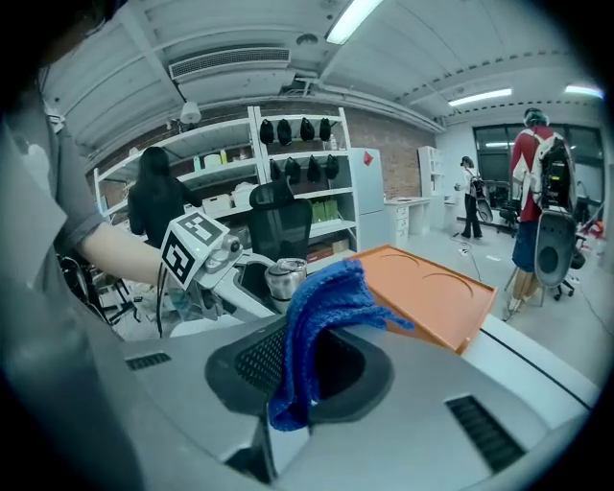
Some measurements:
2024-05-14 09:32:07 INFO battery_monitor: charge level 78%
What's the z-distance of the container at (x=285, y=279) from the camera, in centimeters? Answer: 17
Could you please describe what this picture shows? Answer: A fisheye view of a bright workshop-like room shows a blue cloth in front of an orange tray, with shelves and several people in the background.
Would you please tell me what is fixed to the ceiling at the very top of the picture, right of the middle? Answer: A bright light fixture
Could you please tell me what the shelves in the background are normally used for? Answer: They are normally used for storing and organizing items.
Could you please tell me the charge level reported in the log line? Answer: 78%
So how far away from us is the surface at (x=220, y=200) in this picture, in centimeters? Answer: 123
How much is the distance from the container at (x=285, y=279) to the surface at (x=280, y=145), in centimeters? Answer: 217
